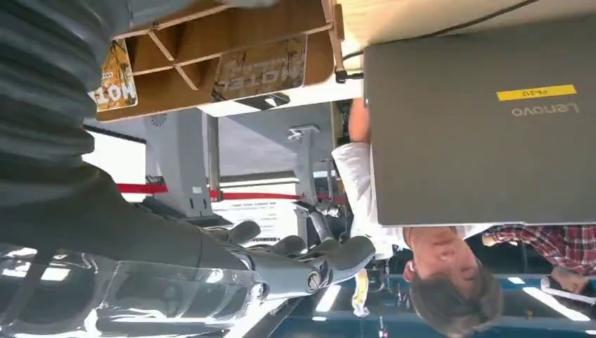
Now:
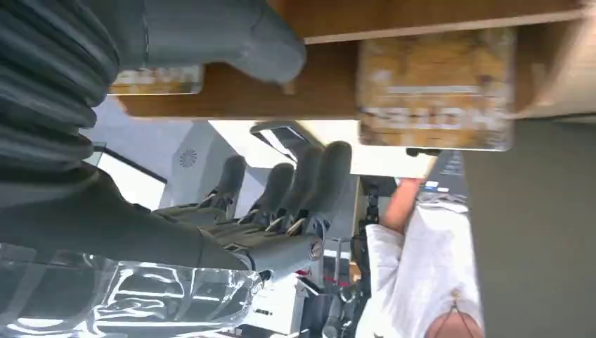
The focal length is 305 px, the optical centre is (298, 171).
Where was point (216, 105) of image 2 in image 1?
[150, 105]
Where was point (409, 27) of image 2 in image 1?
[244, 45]
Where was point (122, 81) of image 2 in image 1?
hidden
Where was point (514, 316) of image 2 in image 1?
[395, 193]
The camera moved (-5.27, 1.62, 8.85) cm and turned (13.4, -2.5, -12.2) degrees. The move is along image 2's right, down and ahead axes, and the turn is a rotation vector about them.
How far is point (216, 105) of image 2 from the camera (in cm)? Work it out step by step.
In image 1: (150, 105)
Lens distortion: small
Corrected for the turn = (150, 105) rotated by (-13.4, 2.5, 12.2) degrees = (180, 151)
Shift in y = 151 − 105 = 46 px
Pixels from centre = 151 − 171 = -20 px
Depth = (focal length × move down − pixels from centre × move ahead) / shift = (305 × 1.62 − (-20) × 8.85) / 46 = (494.1 − (-177)) / 46 = 671.1 / 46 = 14.6 cm
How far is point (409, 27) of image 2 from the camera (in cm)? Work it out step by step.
In image 1: (244, 45)
Lens distortion: small
Corrected for the turn = (244, 45) rotated by (-13.4, 2.5, 12.2) degrees = (279, 116)
Shift in x = 279 − 409 = -130 px
Pixels from centre = 279 − 298 = -19 px
Depth = (focal length × move right − pixels from centre × move ahead) / shift = (305 × (-5.27) − (-19) × 8.85) / (-130) = (-1607.35 − (-168.15)) / (-130) = -1439.2 / (-130) = 11.1 cm
